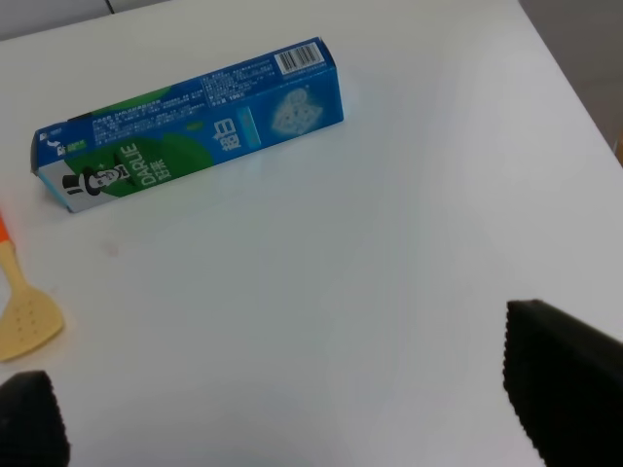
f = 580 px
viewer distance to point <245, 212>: 43 centimeters.
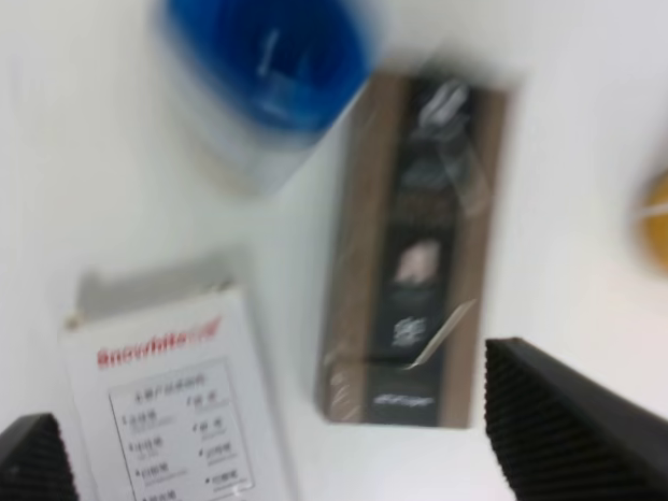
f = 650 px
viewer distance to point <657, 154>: 39 centimeters.
